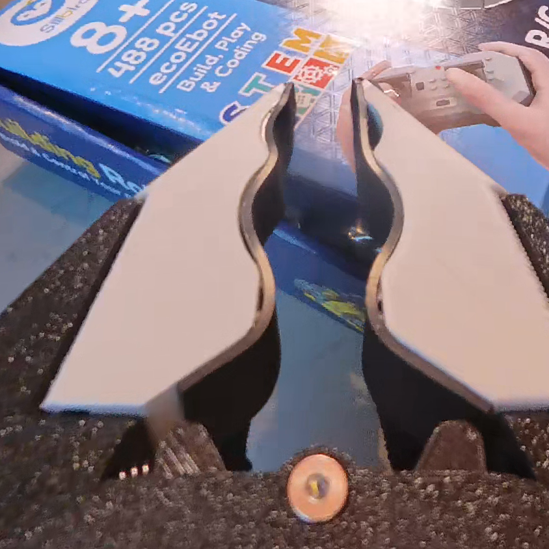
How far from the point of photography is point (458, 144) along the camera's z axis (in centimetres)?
13.9

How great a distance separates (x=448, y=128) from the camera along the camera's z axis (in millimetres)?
142

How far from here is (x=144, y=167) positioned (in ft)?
0.569

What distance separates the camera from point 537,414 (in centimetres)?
6.5

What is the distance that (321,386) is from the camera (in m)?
0.198

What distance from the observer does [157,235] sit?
0.302ft

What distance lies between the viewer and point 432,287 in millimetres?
79

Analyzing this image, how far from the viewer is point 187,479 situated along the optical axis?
60 millimetres
